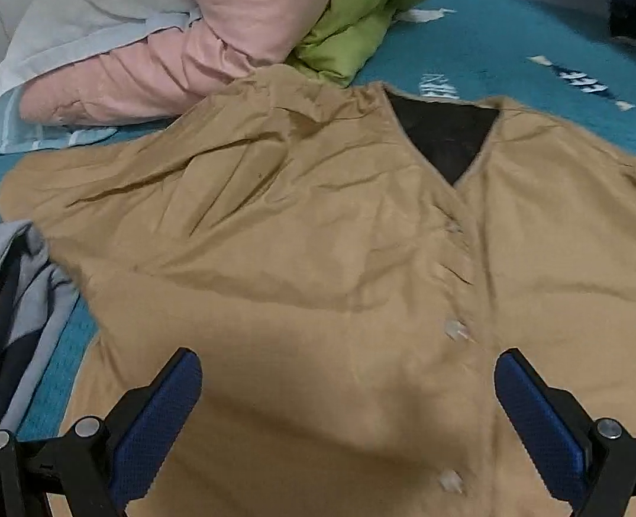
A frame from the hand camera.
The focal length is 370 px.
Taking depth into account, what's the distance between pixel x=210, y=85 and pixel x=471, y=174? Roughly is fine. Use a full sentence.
The straight-line distance between pixel x=210, y=85 and pixel x=471, y=174 is 10 inches.
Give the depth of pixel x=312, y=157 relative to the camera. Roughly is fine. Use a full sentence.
Along the camera's viewing axis, pixel x=312, y=157 is 11 inches out.
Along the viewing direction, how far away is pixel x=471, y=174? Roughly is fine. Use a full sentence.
The camera depth at pixel x=471, y=174 is 10 inches.
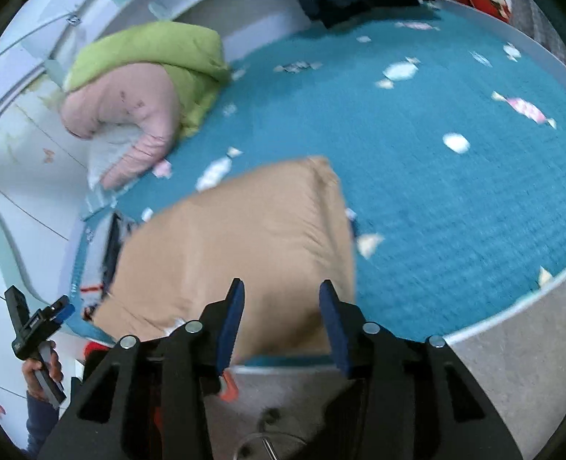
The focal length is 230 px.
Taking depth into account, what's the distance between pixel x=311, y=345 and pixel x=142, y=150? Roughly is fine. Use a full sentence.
The straight-line distance between pixel x=311, y=345 and pixel x=142, y=150 is 27 inches.
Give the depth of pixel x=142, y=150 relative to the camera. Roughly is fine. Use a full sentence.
Along the camera's viewing axis, pixel x=142, y=150 is 22 inches out.
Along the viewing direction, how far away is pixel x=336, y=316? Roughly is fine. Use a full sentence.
The camera depth at pixel x=336, y=316 is 3 inches.
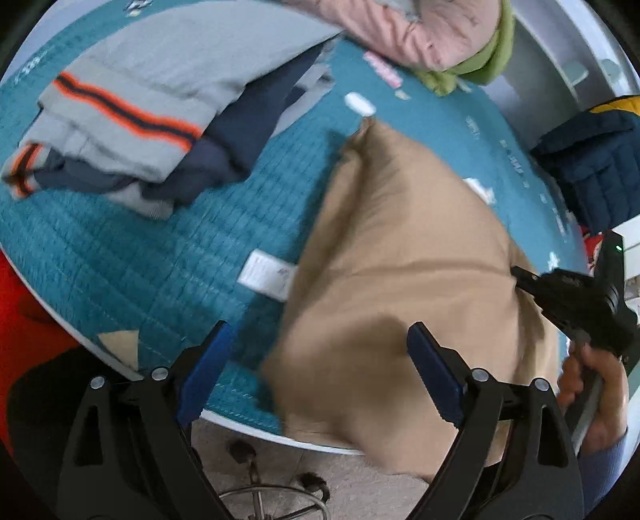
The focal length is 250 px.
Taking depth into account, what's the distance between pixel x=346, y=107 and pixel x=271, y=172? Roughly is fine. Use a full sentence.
The straight-line distance between pixel x=346, y=107 and pixel x=271, y=172 is 6 inches.
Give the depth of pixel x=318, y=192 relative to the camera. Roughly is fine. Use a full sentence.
Along the camera's viewing axis, pixel x=318, y=192 is 7 inches out.
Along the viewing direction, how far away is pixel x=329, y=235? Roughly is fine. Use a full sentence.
The camera depth at pixel x=329, y=235 is 6 inches.
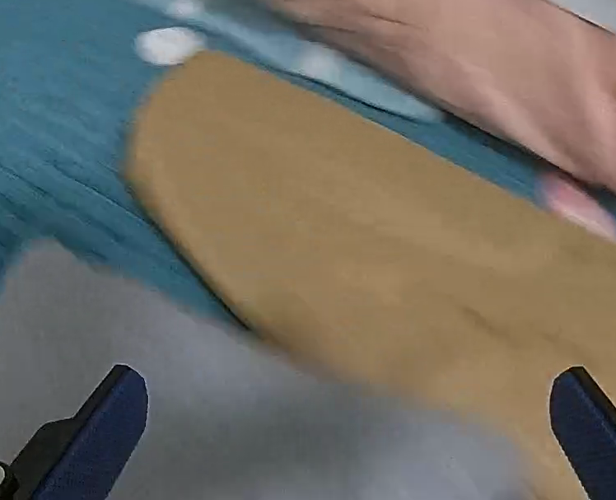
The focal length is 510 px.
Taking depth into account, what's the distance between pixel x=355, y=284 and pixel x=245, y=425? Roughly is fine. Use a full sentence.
The straight-line distance between pixel x=355, y=284 and pixel x=245, y=425 is 4 inches.
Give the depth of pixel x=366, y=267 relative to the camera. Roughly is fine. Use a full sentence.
Along the camera's viewing axis, pixel x=366, y=267 is 9 inches out.
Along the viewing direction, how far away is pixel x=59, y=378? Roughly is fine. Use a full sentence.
The camera depth at pixel x=59, y=378 is 6 inches.
